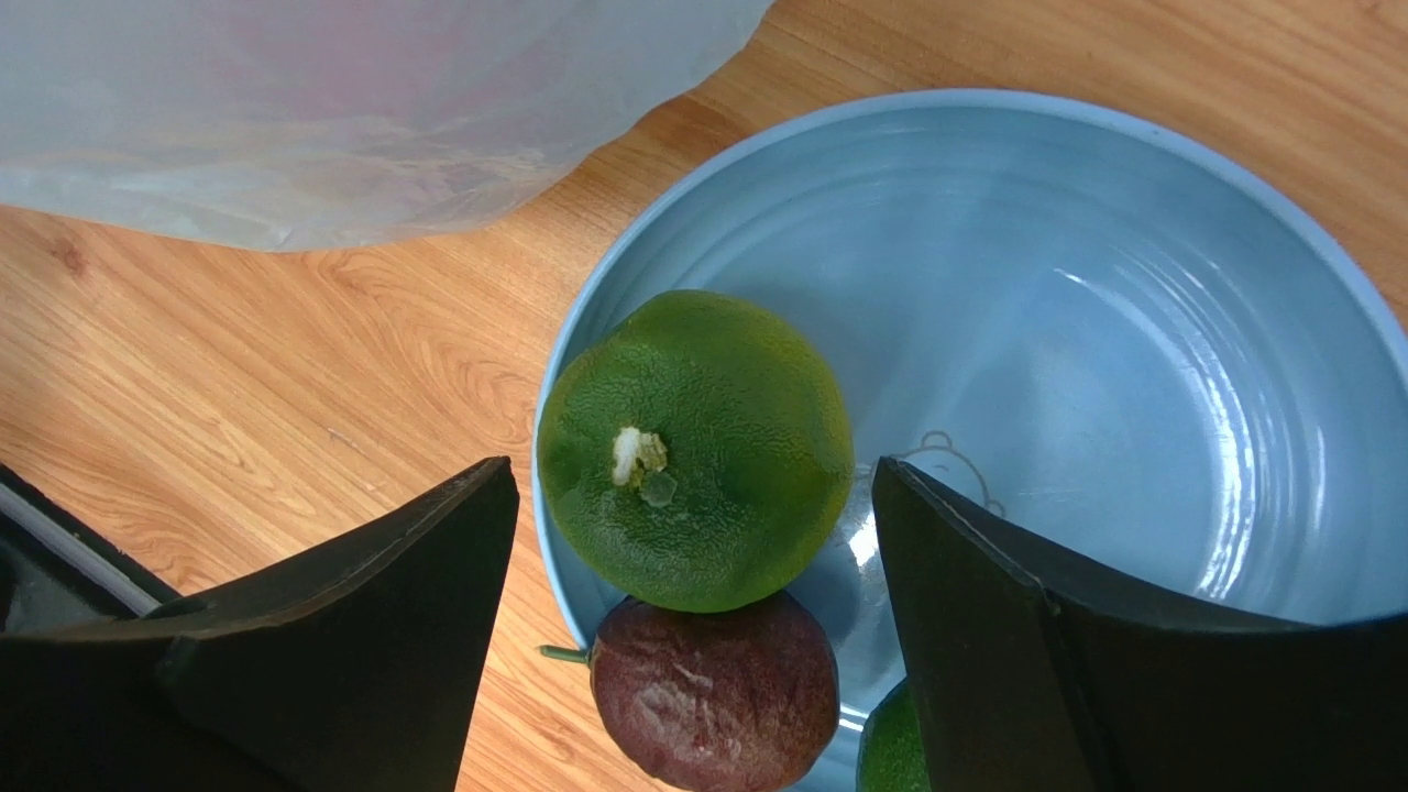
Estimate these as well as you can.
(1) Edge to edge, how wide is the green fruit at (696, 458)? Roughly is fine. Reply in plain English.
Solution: From the image, the width of the green fruit at (696, 458) is estimated at 3 inches.
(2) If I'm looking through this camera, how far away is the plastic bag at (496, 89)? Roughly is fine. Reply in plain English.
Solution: The plastic bag at (496, 89) sits 8 inches from the camera.
